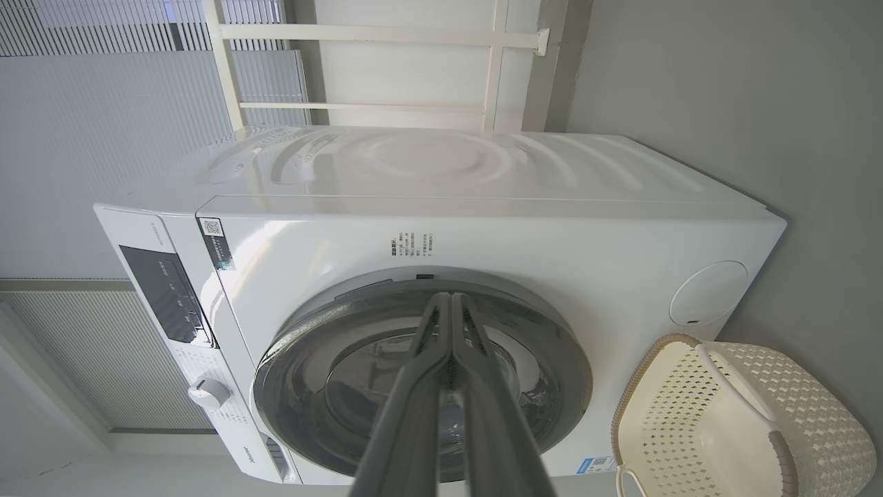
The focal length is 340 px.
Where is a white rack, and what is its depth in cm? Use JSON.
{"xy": [494, 39], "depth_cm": 94.5}
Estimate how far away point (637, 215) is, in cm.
36.1
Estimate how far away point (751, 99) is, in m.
0.428
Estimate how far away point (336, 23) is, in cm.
93.9
